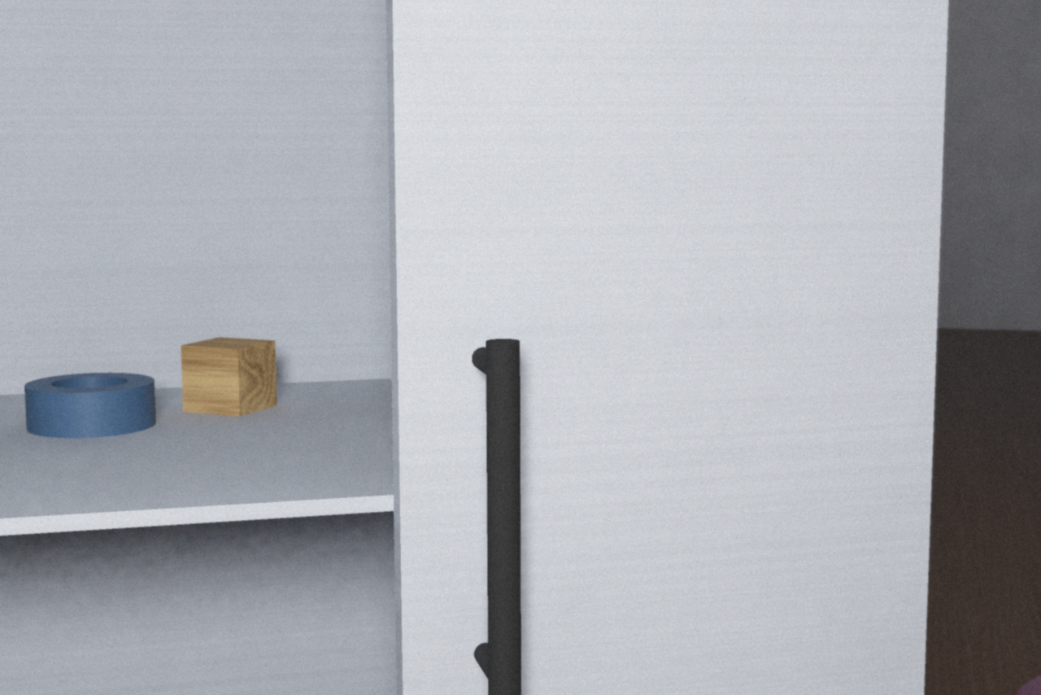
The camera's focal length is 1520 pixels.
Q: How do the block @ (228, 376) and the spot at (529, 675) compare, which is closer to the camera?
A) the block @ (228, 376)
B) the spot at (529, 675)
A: B
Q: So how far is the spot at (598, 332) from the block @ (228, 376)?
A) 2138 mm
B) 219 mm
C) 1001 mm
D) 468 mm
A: B
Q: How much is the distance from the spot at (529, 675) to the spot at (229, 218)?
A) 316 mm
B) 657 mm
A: A
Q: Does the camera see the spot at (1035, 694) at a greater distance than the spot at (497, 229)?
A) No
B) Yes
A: B
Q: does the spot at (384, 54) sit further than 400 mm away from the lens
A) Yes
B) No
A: A
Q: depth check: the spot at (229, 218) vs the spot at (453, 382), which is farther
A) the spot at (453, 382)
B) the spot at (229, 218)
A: B
